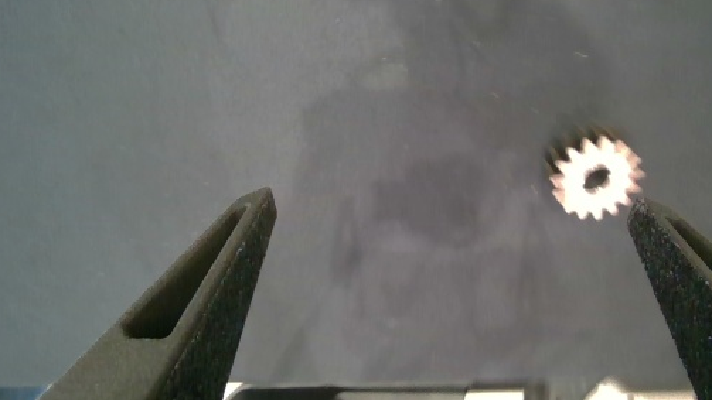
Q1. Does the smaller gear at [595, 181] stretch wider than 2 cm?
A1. yes

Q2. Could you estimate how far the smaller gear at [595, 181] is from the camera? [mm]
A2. 229 mm

